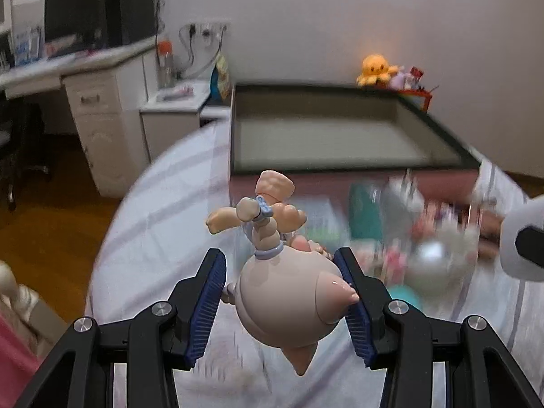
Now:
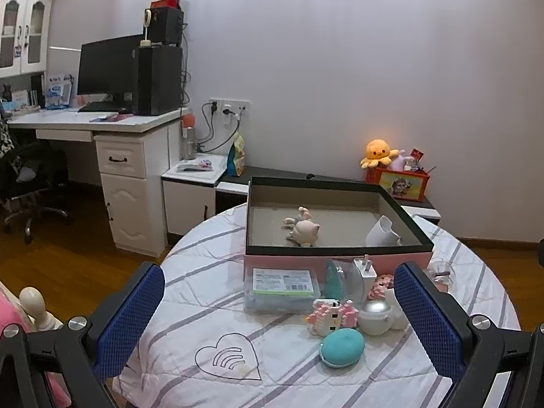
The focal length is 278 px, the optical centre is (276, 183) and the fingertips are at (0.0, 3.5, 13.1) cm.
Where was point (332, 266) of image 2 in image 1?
[362, 190]
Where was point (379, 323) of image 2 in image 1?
[437, 279]
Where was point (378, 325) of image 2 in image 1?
[436, 281]
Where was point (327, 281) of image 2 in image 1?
[355, 215]
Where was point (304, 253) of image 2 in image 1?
[316, 172]
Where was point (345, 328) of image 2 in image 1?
[391, 287]
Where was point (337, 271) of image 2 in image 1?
[370, 199]
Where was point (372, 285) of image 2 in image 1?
[418, 218]
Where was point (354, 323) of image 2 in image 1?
[401, 279]
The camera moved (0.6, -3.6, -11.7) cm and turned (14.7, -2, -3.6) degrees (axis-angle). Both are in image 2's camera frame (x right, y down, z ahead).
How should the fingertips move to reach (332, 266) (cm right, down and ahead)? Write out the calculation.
Match in image 1: (362, 190)
Lens distortion: small
With the camera's turn undone = (362, 190) rotated by (-14.7, 2, 3.6) degrees = (374, 270)
Parallax in x = 374 − 332 = 42 px
Pixels from centre = 374 − 276 = 98 px
Depth = (focal length × move right − pixels from centre × move ahead) / parallax = (278 × 0.6 − 98 × (-11.7)) / 42 = (166.8 − (-1146.6)) / 42 = 1313.4 / 42 = 31.3 cm
Right of the camera ≈ 6.7 cm
Down from the camera ≈ 9.7 cm
Offset = (right, down, depth) − fingertips = (6.7, 9.7, 31.3) − (0.0, 3.5, 13.1) = (6.7, 6.2, 18.2) cm
Between the fingers? no
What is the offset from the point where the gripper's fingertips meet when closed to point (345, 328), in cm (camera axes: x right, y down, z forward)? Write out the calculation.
Match in image 1: (391, 287)
Lens distortion: large, but it mostly cancels out here
With the camera's turn undone = (391, 287) rotated by (-14.7, 2, 3.6) degrees = (411, 391)
Parallax in x = 411 − 345 = 66 px
Pixels from centre = 411 − 276 = 135 px
Depth = (focal length × move right − pixels from centre × move ahead) / parallax = (278 × 0.6 − 135 × (-11.7)) / 66 = (166.8 − (-1579.5)) / 66 = 1746.3 / 66 = 26.5 cm
Right of the camera ≈ 7.5 cm
Down from the camera ≈ 15.6 cm
Offset = (right, down, depth) − fingertips = (7.5, 15.6, 26.5) − (0.0, 3.5, 13.1) = (7.5, 12.1, 13.4) cm
Between the fingers? no
